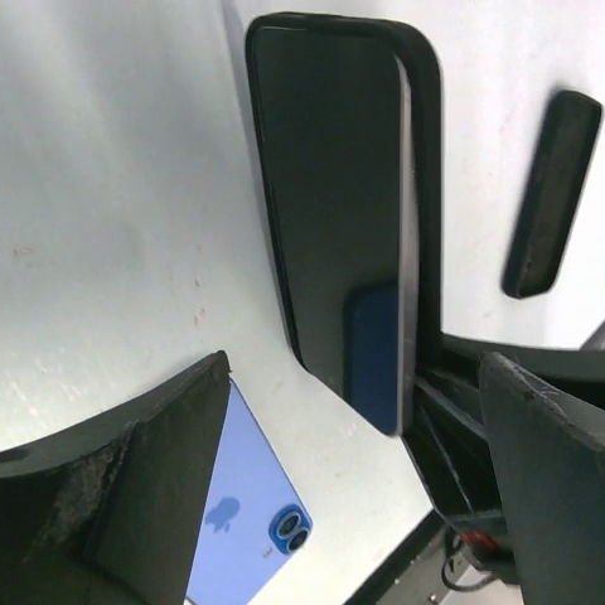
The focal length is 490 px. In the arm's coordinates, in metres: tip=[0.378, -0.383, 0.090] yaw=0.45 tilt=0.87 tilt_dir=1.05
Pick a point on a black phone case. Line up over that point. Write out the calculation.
Black phone case: at (406, 40)
Going straight down, the gripper lands at: (220, 293)
Gap right in the image ≈ 0.016 m
Gap up in the image ≈ 0.088 m
Image right, in the arm's axes = (cos(yaw), sin(yaw)) = (cos(0.45), sin(0.45)) = (0.900, 0.435)
Image up, in the arm's axes = (-sin(yaw), cos(yaw)) = (-0.435, 0.900)
Move = gap right × image right + gap up × image up = 0.016 × (0.900, 0.435) + 0.088 × (-0.435, 0.900) = (-0.024, 0.086) m
New position = tip + move = (0.378, -0.383) + (-0.024, 0.086) = (0.354, -0.297) m
Distance to move = √((-0.024)² + 0.086²) = 0.089 m
Lined up before moving (within 0.02 m)? 0.089 ≥ 0.02, so no
